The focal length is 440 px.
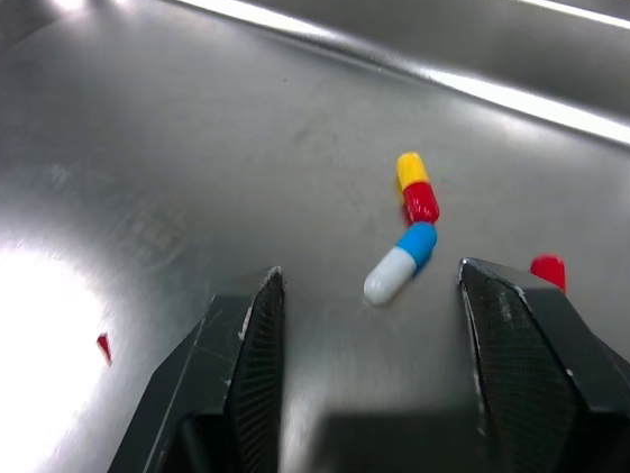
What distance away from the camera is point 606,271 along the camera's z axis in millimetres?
101

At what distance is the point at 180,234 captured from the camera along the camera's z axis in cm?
11.4

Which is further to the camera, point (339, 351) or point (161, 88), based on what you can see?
point (161, 88)

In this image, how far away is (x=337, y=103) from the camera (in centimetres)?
13.7

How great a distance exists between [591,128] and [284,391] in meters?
0.111

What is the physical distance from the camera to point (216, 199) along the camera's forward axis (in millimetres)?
119

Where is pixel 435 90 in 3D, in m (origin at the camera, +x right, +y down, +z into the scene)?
(0.037, -0.046, 0.137)

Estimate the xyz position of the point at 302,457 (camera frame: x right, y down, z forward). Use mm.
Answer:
(-2, 44, 85)

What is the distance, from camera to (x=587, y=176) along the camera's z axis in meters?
0.116

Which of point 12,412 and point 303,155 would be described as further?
point 303,155

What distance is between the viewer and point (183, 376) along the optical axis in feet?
0.213

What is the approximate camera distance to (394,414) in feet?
0.289

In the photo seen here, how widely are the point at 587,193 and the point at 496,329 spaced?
2.07 inches

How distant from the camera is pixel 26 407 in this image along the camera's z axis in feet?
0.305

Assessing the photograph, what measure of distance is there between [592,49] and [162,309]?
13.1 centimetres

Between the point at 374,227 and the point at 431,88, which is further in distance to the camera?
the point at 431,88

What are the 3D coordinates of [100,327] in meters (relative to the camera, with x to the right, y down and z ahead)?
(-0.049, 0.021, 0.101)

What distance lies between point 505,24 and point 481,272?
0.254 feet

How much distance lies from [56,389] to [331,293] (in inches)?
2.48

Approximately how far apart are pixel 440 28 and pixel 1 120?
140 millimetres

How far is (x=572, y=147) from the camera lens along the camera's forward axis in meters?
0.121

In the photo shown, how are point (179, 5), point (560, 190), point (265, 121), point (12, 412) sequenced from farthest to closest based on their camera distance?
point (179, 5), point (265, 121), point (560, 190), point (12, 412)

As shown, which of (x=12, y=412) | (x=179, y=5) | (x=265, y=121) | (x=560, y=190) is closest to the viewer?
(x=12, y=412)
